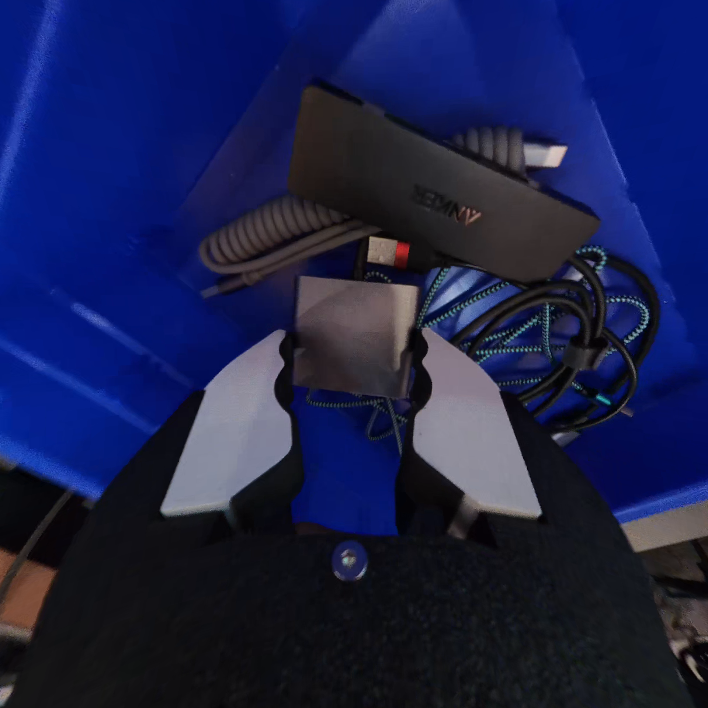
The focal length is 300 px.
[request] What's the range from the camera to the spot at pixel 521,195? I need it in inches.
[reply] 4.0 inches.
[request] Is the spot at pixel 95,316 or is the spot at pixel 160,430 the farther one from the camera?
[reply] The spot at pixel 95,316.
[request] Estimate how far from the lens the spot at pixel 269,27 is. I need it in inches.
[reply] 3.7 inches.
